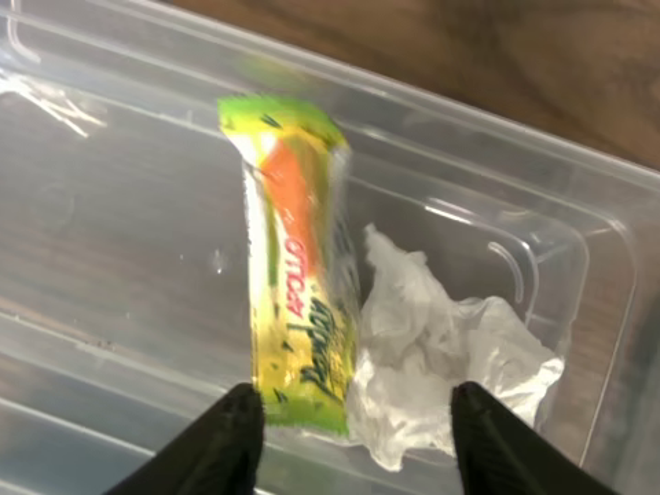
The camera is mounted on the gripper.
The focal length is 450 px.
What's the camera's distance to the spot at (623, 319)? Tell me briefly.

From where the picture was taken, the spot at (623, 319) is about 21.3 centimeters away.

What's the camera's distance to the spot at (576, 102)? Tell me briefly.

From where the picture was taken, the spot at (576, 102) is about 22.7 centimeters away.

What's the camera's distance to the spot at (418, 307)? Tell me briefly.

From where the picture was taken, the spot at (418, 307) is about 17.5 centimeters away.

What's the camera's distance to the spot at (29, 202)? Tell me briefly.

From where the picture was taken, the spot at (29, 202) is about 22.8 centimeters away.

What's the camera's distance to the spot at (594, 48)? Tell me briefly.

From where the picture was taken, the spot at (594, 48) is about 22.8 centimeters away.

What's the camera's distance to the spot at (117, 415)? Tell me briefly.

From where the picture was taken, the spot at (117, 415) is about 21.7 centimeters away.

